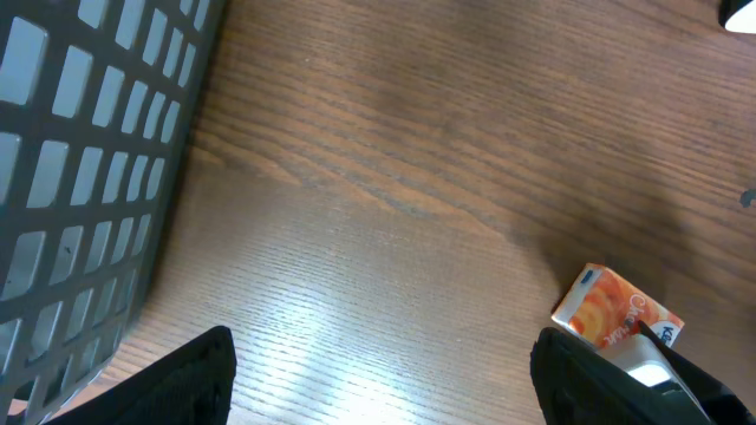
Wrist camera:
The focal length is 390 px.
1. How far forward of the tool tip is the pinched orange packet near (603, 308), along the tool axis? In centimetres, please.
14.1 cm
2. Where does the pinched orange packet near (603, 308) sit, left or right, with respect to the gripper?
right
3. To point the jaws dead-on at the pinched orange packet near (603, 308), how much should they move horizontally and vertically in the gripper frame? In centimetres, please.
right 15.7 cm, down 10.6 cm
